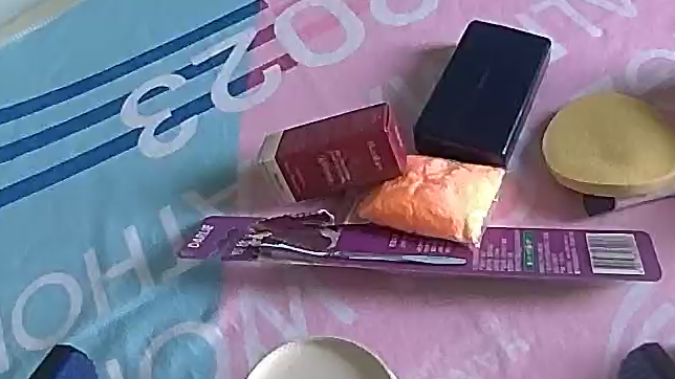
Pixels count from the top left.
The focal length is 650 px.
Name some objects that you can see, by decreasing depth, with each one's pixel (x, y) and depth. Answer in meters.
1. black rectangular box: [479, 107]; 0.329 m
2. purple toothbrush package: [310, 238]; 0.311 m
3. dark red box: [362, 148]; 0.306 m
4. orange foam package: [433, 197]; 0.299 m

